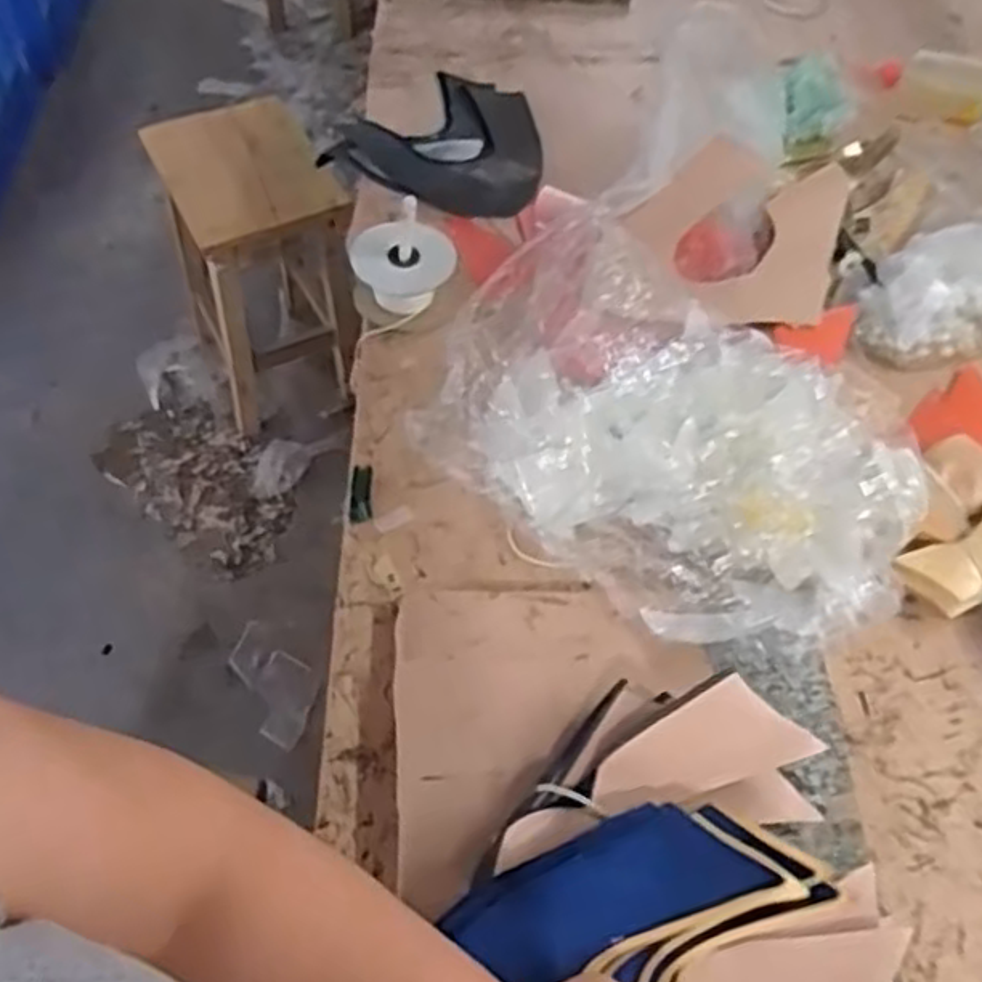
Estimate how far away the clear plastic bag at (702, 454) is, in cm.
75.3
